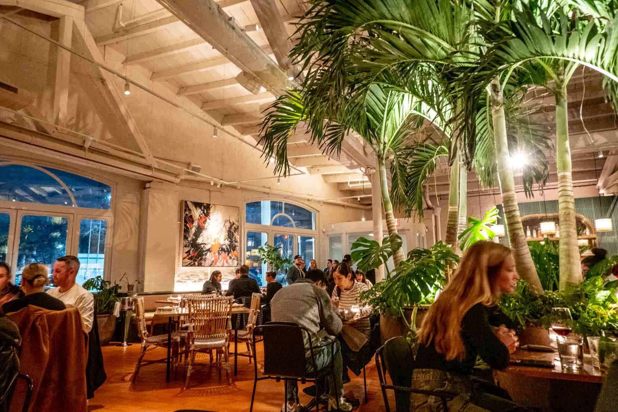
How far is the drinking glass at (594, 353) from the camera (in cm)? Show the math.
Edge pixels: (594, 336), (595, 368)
Physical span ≈ 14.1 cm
Span in the image = √((595 − 594)² + (368 − 336)²) = 32 px
Focal length ≈ 410 px
Depth = focal length × physical span ÷ span in the image = 410 × 14.1 ÷ 32 = 180.7 cm
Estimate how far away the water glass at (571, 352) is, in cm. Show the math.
Edge pixels: (570, 334), (570, 370)
Physical span ≈ 16.0 cm
Span in the image = 370 − 334 = 36 px
Depth = focal length × physical span ÷ span in the image = 410 × 16.0 ÷ 36 = 182.2 cm
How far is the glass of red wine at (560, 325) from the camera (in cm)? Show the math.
Edge pixels: (558, 307), (558, 339)
Physical span ≈ 15.1 cm
Span in the image = 339 − 307 = 32 px
Depth = focal length × physical span ÷ span in the image = 410 × 15.1 ÷ 32 = 193.5 cm
